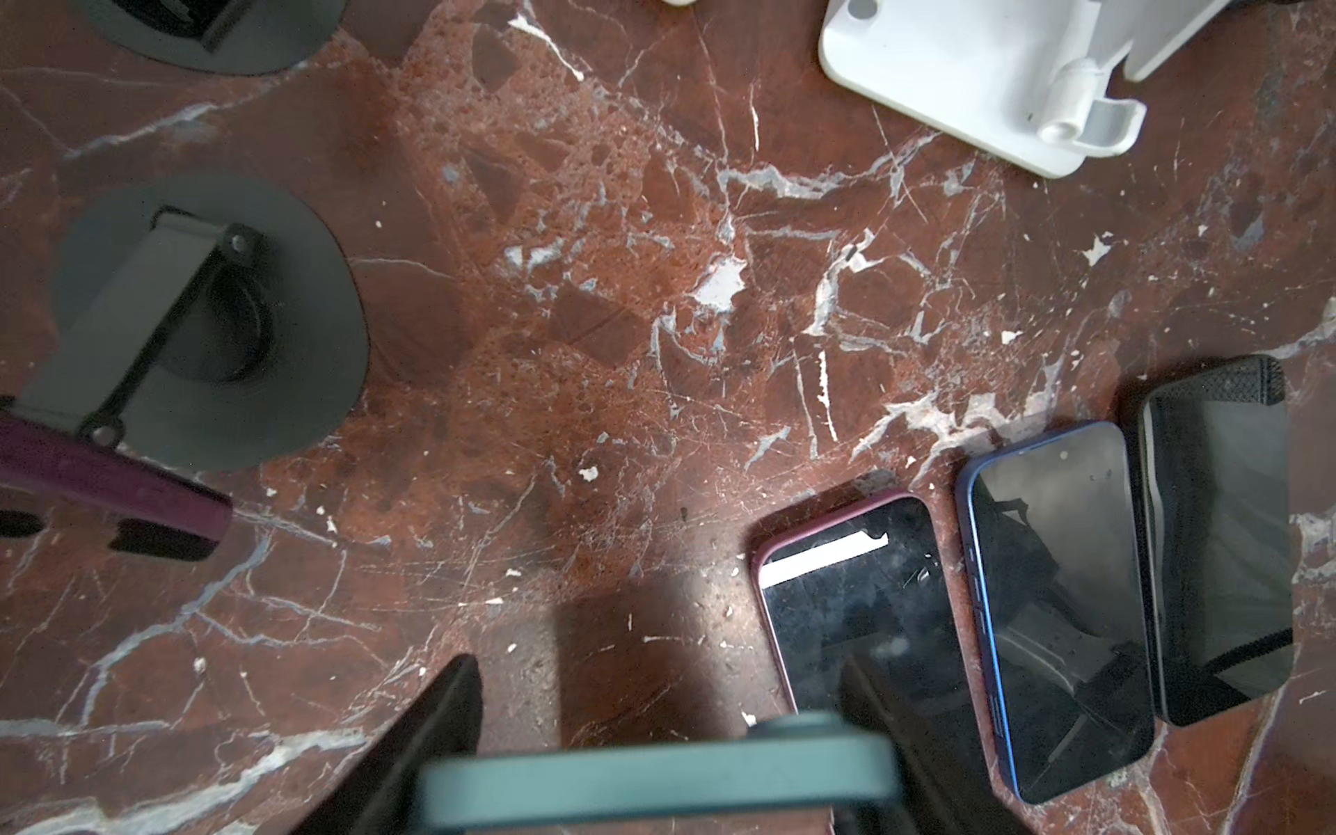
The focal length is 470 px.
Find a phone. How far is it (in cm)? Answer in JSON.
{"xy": [1046, 494], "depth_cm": 18.4}
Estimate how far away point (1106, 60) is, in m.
0.144
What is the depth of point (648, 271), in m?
0.163
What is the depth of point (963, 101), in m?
0.166
